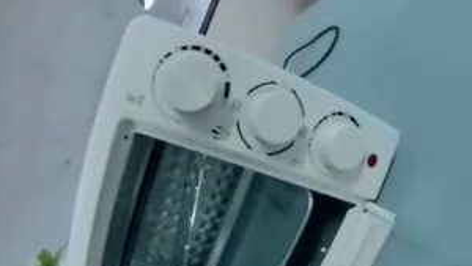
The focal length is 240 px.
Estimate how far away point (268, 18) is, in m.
0.765
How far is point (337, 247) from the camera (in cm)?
21.9
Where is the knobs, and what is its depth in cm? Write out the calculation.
Position in the image: (272, 115)
Edges: (260, 145), (284, 86)
Size in pixels = √((284 − 260)² + (145 − 86)²) = 64 px
True size ≈ 4.4 cm
Depth = focal length × true size / size in pixels = 240 × 4.4 / 64 = 16.5 cm
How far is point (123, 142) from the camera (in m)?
0.166
